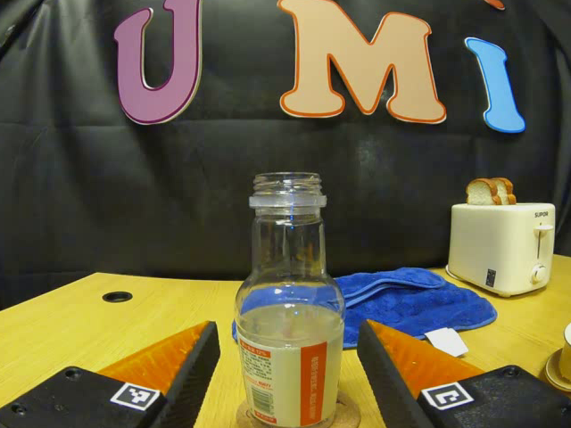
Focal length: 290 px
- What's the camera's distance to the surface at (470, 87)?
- 46.3 cm.
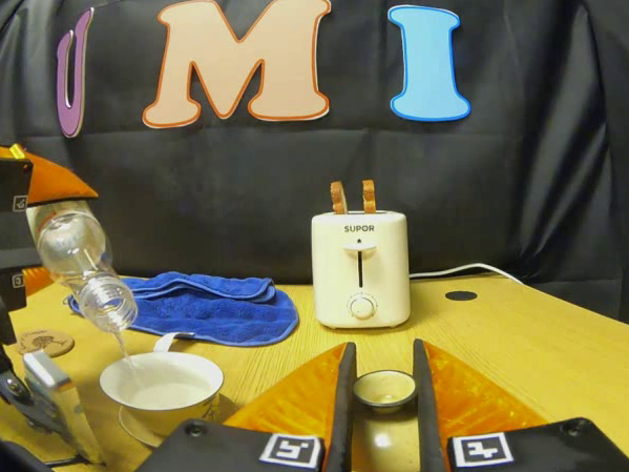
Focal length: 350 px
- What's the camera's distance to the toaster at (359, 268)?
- 43.1 cm.
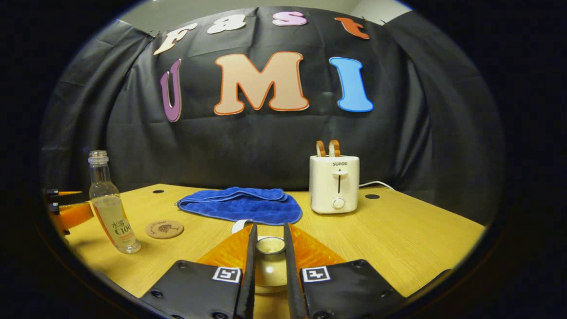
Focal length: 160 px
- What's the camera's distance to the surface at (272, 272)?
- 8.7 cm.
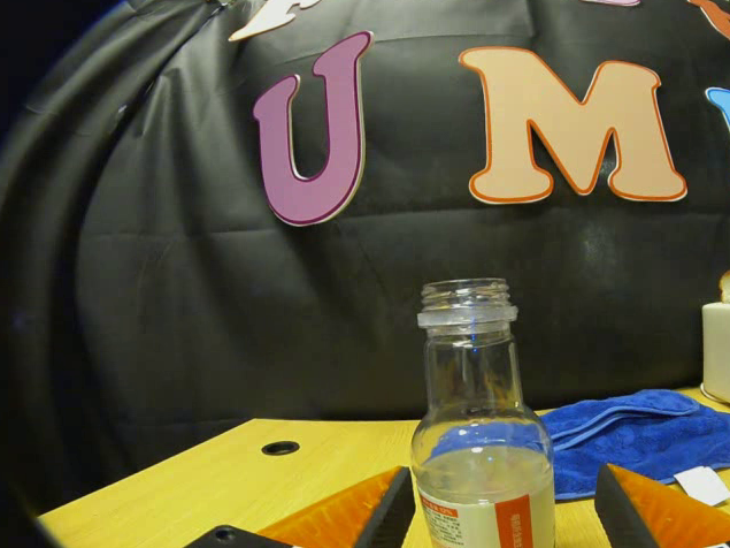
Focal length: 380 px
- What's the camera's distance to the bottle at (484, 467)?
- 10.5 cm.
